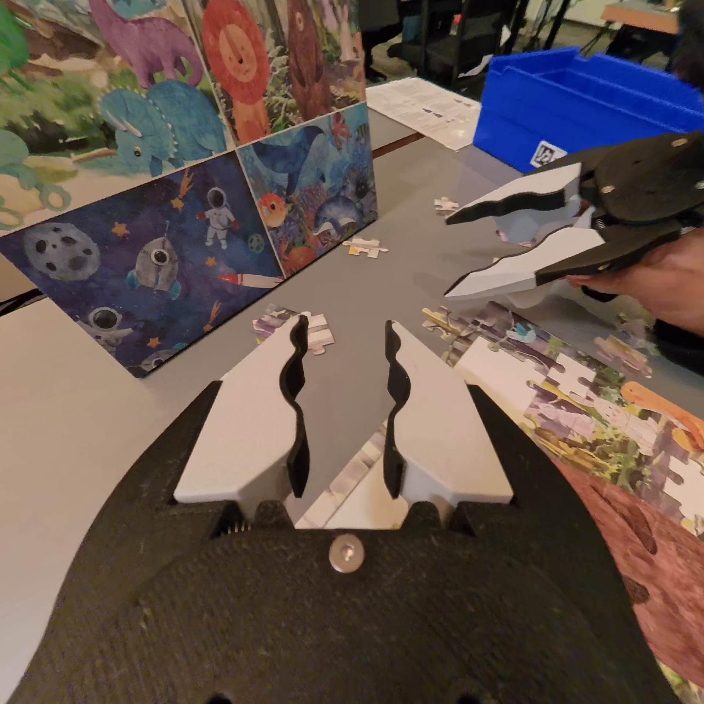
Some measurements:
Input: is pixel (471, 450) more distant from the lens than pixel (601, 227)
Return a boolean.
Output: False
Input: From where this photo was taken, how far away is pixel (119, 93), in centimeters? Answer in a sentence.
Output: I'd estimate 16.2 centimetres.
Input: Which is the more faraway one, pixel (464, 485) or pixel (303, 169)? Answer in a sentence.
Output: The farther one is pixel (303, 169).
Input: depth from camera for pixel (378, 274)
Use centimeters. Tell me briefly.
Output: Approximately 30.7 centimetres.
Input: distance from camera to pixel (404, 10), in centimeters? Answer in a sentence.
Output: It's roughly 173.4 centimetres from the lens.
